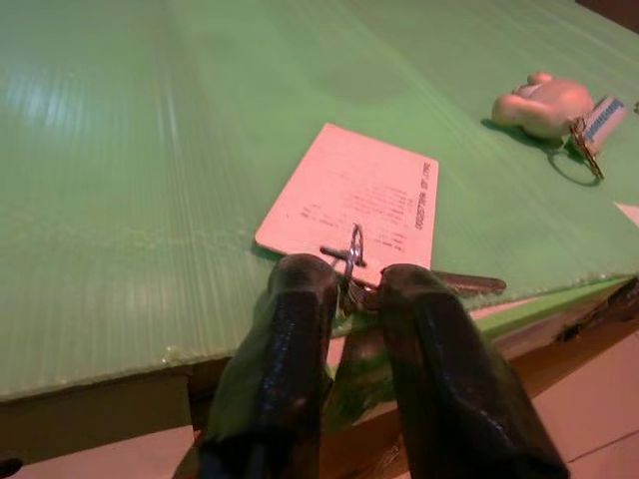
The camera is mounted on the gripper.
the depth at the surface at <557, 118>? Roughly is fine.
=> The surface at <557, 118> sits about 0.20 meters away.
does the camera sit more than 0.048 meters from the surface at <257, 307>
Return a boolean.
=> true
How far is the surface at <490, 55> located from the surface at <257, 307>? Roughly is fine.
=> It comes to 0.29 meters.
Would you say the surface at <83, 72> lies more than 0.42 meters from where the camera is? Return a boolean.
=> false
